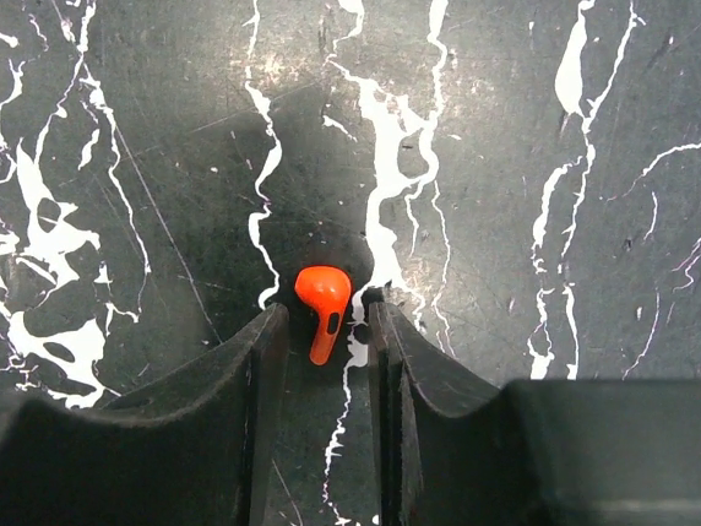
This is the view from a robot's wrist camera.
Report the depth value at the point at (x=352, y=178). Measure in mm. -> 144 mm
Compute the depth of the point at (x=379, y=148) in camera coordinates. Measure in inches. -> 5.6 in
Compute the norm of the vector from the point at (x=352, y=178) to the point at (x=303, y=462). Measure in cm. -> 10.0 cm
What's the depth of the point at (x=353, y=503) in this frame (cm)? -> 17.7 cm
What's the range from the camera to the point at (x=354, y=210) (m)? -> 0.147 m
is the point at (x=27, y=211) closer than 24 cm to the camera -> yes
